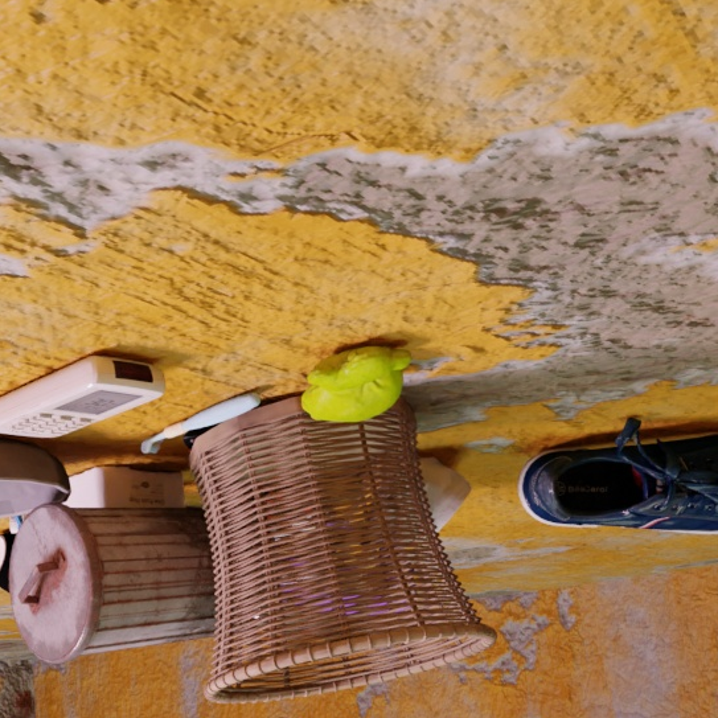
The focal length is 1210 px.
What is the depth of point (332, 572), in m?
1.15
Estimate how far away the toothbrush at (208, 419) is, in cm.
94.0
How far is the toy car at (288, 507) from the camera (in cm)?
124.4
